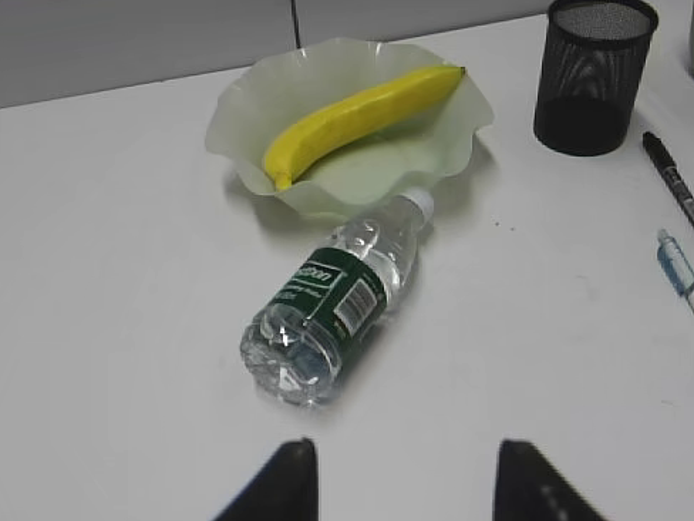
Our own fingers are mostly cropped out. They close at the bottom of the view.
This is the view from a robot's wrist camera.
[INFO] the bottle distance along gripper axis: 0.267 metres
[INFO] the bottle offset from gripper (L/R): left: 0.033 metres
